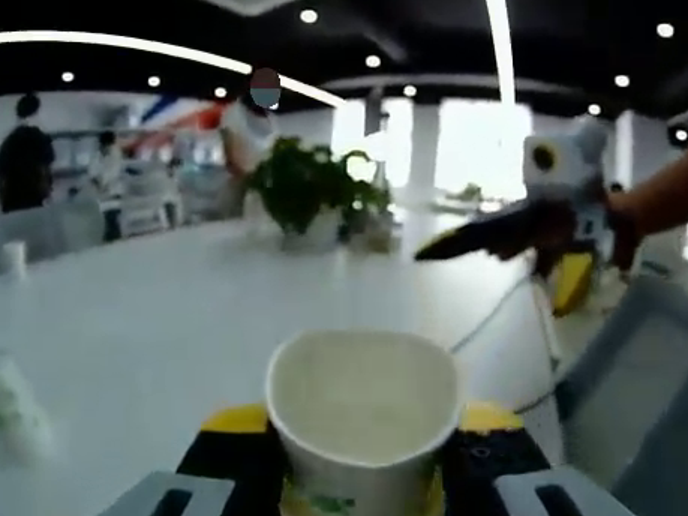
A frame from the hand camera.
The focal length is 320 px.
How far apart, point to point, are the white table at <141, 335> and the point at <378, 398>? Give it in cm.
37.6 cm.
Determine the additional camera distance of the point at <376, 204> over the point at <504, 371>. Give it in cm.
51.5 cm.
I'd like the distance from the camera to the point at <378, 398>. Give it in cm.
12.1 cm.
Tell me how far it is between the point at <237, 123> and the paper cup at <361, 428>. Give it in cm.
160.0 cm.
